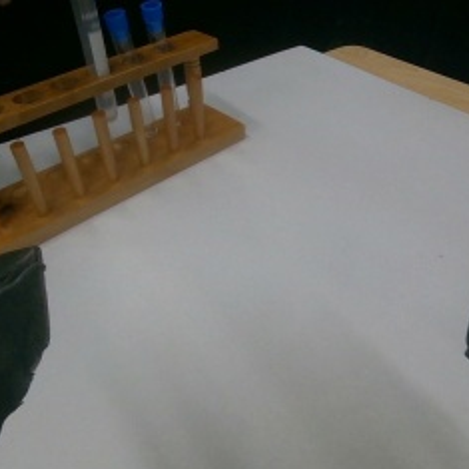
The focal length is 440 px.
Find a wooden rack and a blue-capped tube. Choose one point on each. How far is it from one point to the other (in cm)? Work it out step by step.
Wooden rack: at (20, 214), depth ≈ 32.7 cm
Blue-capped tube: at (120, 34), depth ≈ 33.0 cm
Gap across the image ≈ 15.6 cm
Depth gap = 33.0 − 32.7 = 0.3 cm
Distance = √(gap across the image² + depth gap²) = √(15.6² + 0.3²) = 15.6 cm
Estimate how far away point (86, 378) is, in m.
0.24
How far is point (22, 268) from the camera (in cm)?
7.9
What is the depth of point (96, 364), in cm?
24.6
